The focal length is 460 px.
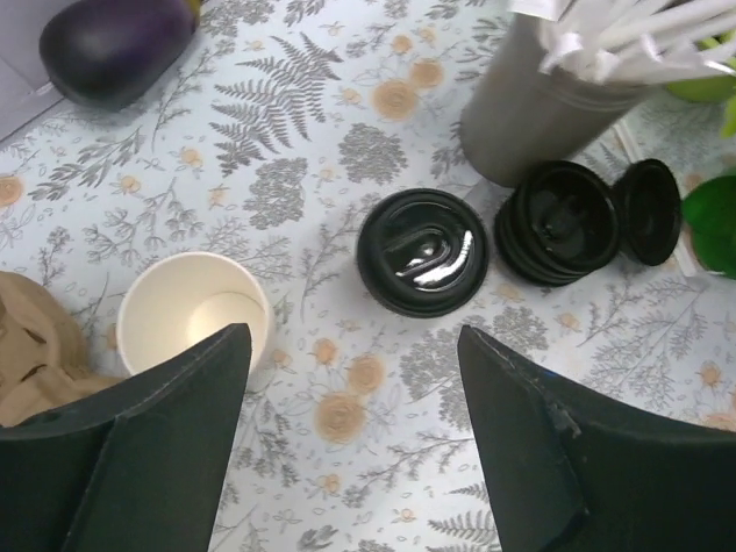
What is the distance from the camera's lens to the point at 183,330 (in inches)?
13.53

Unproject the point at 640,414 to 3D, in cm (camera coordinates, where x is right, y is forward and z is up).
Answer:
(4.8, 8.1, -2.5)

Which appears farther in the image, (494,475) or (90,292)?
(90,292)

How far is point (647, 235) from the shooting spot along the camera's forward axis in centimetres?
40.6

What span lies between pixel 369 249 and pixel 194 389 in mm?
201

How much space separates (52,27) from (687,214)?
54.3 centimetres

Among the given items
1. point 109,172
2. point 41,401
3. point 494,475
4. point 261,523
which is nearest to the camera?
point 494,475

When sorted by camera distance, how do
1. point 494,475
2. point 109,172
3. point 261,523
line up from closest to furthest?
1. point 494,475
2. point 261,523
3. point 109,172

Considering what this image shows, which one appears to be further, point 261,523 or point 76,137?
point 76,137

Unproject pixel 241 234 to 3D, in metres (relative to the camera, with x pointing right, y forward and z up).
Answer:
(-0.110, 0.393, 0.036)

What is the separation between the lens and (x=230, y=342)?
0.13 metres

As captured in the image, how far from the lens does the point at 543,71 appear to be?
25.5 cm

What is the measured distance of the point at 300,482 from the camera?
0.36 meters

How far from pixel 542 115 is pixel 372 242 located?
0.14 metres

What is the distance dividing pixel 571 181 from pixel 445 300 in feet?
0.54

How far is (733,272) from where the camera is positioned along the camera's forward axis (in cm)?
40.1

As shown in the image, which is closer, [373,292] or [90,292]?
[373,292]

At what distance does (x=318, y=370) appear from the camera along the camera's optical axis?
37.8cm

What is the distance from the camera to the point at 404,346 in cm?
38.6

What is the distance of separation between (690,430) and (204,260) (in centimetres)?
26.2

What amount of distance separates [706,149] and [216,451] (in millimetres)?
510

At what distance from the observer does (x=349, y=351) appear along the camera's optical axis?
1.253 ft

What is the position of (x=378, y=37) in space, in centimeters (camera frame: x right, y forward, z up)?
(1.0, 43.4, 22.7)
